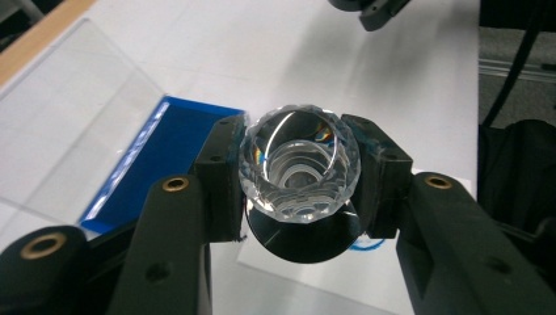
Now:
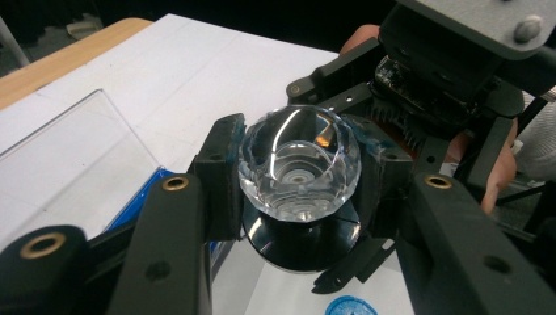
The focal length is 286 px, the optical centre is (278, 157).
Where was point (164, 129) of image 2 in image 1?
[168, 60]
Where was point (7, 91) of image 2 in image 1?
[27, 48]
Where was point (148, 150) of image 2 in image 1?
[155, 82]
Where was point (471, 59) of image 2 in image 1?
out of view
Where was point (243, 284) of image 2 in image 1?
hidden
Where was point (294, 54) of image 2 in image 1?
out of view
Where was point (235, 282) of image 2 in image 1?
hidden
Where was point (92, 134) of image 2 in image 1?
[89, 66]
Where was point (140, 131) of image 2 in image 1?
[147, 66]
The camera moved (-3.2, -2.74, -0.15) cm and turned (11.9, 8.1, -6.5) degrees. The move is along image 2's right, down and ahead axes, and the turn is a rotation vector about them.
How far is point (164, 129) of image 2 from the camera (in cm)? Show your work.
In image 1: (168, 60)
Lens distortion: small
With the camera's turn undone = (168, 60) rotated by (-11.9, -8.1, 6.5) degrees = (135, 105)
Parallax in x = 135 - 164 = -29 px
Pixels from centre = 135 - 278 = -143 px
Depth = (focal length * move right - pixels from centre * move ahead) / parallax = (286 * (-3.2) - (-143) * (-0.15)) / (-29) = (-915.2 - 21.45) / (-29) = -936.65 / (-29) = 32.3 cm
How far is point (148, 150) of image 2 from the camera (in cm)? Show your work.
In image 1: (155, 82)
Lens distortion: small
With the camera's turn undone = (155, 82) rotated by (-11.9, -8.1, 6.5) degrees = (116, 124)
Parallax in x = 116 - 148 = -32 px
Pixels from centre = 116 - 278 = -162 px
Depth = (focal length * move right - pixels from centre * move ahead) / parallax = (286 * (-3.2) - (-162) * (-0.15)) / (-32) = (-915.2 - 24.3) / (-32) = -939.5 / (-32) = 29.4 cm
